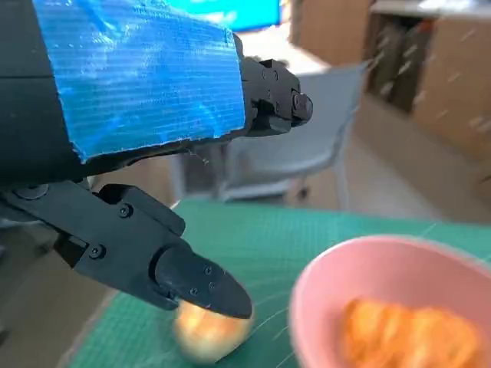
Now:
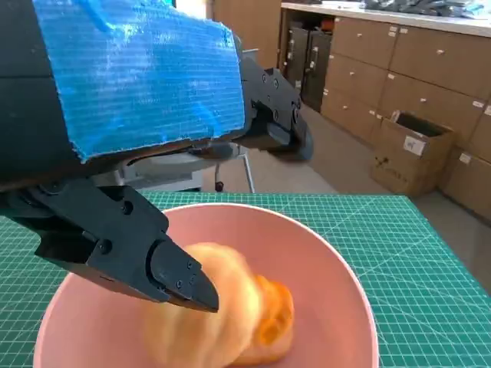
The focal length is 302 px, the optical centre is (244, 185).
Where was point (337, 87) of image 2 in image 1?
[433, 94]
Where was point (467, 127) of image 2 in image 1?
out of view
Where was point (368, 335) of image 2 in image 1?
out of view
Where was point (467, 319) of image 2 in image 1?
out of view
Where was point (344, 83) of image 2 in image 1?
[441, 89]
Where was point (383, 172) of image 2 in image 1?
out of view
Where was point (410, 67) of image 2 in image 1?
out of view
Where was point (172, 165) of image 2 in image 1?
[271, 178]
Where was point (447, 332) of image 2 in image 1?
out of view
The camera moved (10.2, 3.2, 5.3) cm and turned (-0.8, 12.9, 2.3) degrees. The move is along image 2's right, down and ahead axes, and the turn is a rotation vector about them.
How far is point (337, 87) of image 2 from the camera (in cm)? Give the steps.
Same point in image 1: (433, 94)
Lens distortion: small
Corrected for the turn = (433, 94) rotated by (0.8, -12.9, -2.3) degrees = (346, 93)
Parallax in x = 346 - 337 = 9 px, too small to triangulate
Depth by eye ~ 246.4 cm
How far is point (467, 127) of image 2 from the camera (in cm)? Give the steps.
Same point in image 1: out of view, so can't triangulate
Depth by eye ~ 156.0 cm
